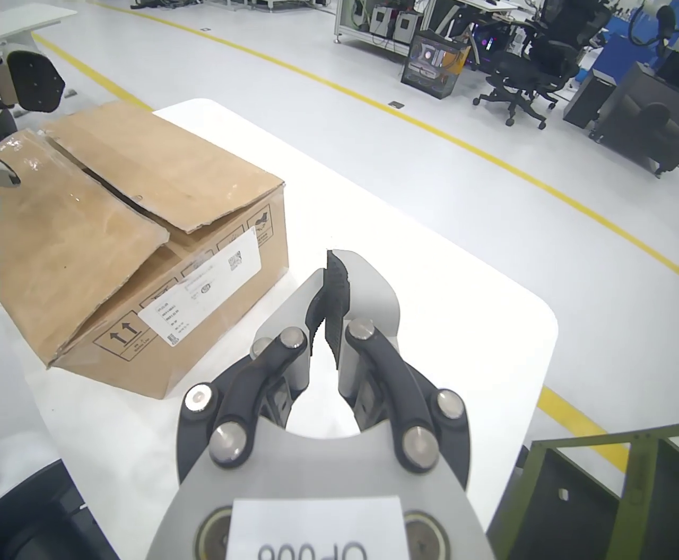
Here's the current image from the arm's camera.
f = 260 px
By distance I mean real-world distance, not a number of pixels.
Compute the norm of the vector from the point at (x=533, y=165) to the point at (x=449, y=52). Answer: About 1.24m
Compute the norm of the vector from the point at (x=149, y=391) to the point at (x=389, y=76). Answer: About 3.14m
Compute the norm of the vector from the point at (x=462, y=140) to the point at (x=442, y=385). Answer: About 2.15m
